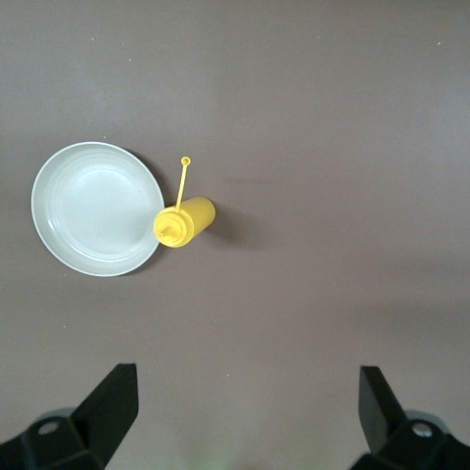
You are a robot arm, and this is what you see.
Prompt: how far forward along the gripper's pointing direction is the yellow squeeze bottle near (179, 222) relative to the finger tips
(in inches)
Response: 10.5 inches in the pointing direction.

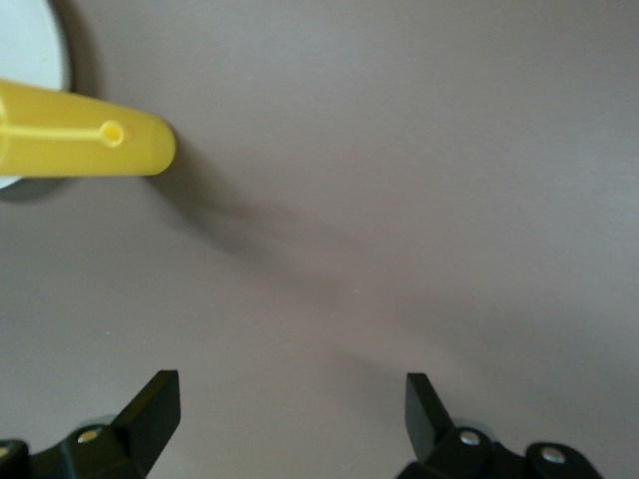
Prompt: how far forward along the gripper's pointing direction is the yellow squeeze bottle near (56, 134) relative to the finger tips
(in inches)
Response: 2.0 inches in the pointing direction.

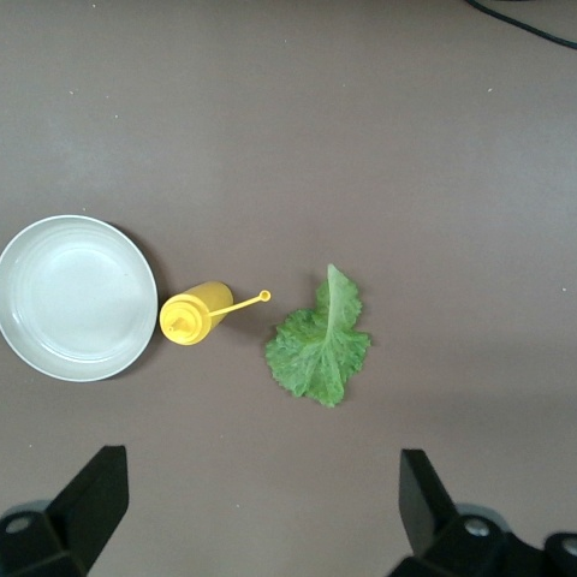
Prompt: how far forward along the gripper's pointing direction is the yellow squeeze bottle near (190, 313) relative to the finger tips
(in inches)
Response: 10.0 inches in the pointing direction.

